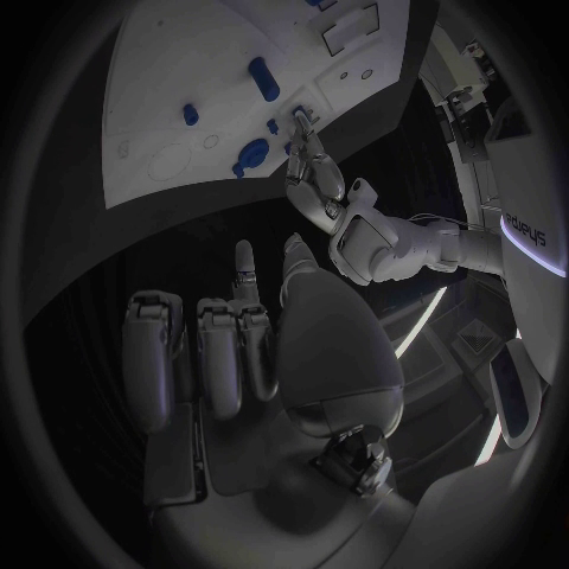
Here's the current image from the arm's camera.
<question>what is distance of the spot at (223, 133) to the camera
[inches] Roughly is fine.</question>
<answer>7 inches</answer>
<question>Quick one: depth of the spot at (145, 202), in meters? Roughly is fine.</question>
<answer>0.19 meters</answer>
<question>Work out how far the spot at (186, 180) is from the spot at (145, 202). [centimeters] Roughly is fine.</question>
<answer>8 centimeters</answer>
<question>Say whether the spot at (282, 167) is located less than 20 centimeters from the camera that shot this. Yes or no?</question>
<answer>no</answer>
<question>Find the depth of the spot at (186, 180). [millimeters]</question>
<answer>220 millimeters</answer>
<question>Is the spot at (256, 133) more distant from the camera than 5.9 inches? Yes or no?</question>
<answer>yes</answer>
